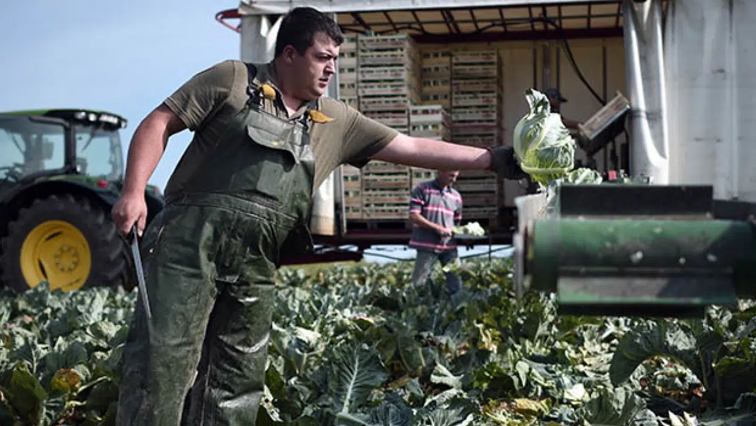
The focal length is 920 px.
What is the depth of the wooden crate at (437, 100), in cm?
1100.0
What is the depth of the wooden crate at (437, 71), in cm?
1103.9
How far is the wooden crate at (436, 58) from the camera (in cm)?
1109.4
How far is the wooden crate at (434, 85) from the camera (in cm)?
1100.8
